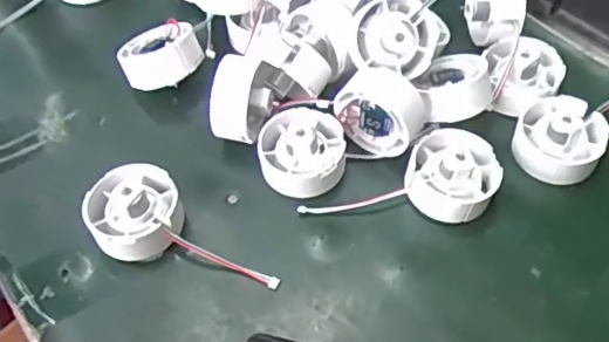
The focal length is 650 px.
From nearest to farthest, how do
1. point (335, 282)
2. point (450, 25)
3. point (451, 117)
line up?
1. point (335, 282)
2. point (451, 117)
3. point (450, 25)

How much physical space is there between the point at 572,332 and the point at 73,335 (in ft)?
0.908

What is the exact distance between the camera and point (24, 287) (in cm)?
38.3

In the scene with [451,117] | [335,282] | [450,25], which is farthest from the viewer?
[450,25]

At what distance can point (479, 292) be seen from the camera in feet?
1.220

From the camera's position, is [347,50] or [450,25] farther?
[450,25]

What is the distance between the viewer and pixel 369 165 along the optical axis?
430 mm

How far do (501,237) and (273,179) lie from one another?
14.5 centimetres

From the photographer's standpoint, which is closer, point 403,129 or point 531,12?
point 403,129

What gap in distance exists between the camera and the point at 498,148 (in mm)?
437

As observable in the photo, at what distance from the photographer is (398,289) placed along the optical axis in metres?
0.375

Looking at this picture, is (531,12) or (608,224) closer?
(608,224)

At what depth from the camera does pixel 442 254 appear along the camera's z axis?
0.387 metres

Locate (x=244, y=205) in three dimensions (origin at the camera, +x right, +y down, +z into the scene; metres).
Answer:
(-0.039, 0.022, 0.417)

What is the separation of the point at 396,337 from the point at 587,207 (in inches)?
5.97

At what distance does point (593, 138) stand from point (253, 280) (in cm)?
23.4

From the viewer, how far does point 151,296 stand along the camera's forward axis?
1.249ft

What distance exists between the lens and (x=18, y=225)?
1.305 feet

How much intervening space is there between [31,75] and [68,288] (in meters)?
0.227

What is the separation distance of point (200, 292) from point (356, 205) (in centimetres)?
10.9

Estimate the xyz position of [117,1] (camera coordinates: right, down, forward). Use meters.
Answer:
(-0.157, -0.142, 0.547)

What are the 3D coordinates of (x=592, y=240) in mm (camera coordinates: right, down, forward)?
(173, 42, 393)

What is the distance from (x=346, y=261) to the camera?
38.6cm
